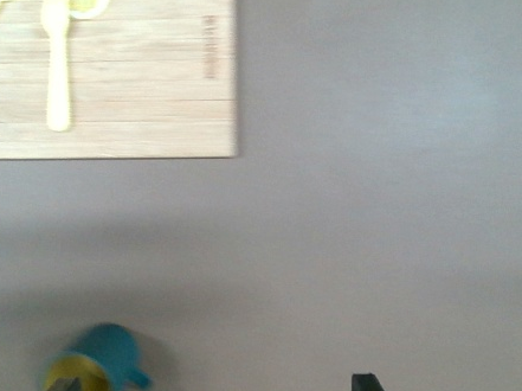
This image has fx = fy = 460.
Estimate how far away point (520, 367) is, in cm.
53.7
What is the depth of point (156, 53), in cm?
50.3
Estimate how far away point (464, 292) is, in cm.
53.1
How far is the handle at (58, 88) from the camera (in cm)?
50.3
